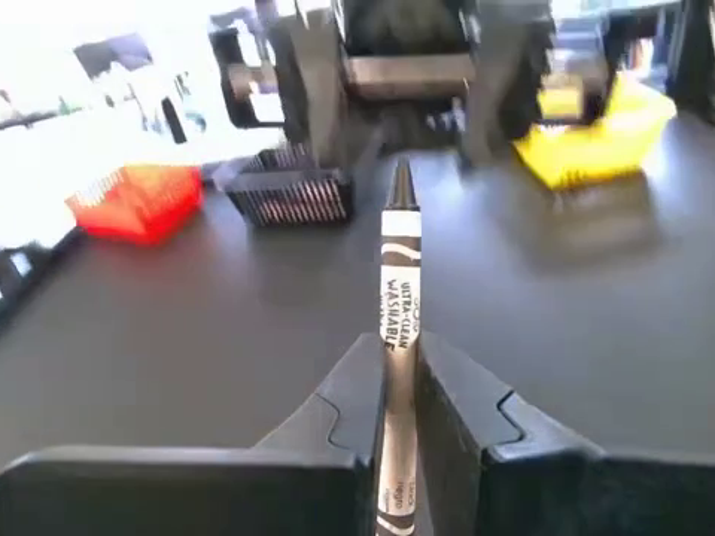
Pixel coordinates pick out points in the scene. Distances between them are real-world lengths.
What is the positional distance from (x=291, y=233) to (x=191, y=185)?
16.8cm

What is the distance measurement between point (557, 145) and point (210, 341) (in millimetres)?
341

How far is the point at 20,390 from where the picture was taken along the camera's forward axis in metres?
0.369

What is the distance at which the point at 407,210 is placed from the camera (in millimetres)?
102

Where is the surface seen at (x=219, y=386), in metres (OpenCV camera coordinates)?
(-0.097, 0.084, 0.334)

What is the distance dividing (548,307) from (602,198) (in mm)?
154

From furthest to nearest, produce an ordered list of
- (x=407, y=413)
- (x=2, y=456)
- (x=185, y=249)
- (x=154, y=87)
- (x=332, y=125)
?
(x=154, y=87)
(x=185, y=249)
(x=2, y=456)
(x=332, y=125)
(x=407, y=413)

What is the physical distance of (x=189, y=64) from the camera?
2220 mm

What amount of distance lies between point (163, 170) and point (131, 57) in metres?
1.861

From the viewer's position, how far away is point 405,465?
0.312 feet

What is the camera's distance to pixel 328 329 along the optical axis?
1.188 ft

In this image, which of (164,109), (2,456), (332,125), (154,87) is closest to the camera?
(332,125)

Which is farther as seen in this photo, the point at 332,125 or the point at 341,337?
the point at 341,337

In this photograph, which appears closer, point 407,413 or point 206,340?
point 407,413

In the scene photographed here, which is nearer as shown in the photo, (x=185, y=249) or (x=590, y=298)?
(x=590, y=298)

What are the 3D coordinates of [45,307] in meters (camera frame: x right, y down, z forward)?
(-0.314, 0.040, 0.464)

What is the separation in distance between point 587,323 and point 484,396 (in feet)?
0.913

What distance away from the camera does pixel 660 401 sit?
0.868 feet

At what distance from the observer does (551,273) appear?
14.40 inches

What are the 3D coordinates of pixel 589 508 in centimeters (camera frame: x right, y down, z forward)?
(1.6, 1.7, 3.5)

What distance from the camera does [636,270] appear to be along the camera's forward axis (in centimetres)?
35.2

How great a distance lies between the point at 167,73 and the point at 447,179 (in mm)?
1938

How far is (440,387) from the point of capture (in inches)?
3.00
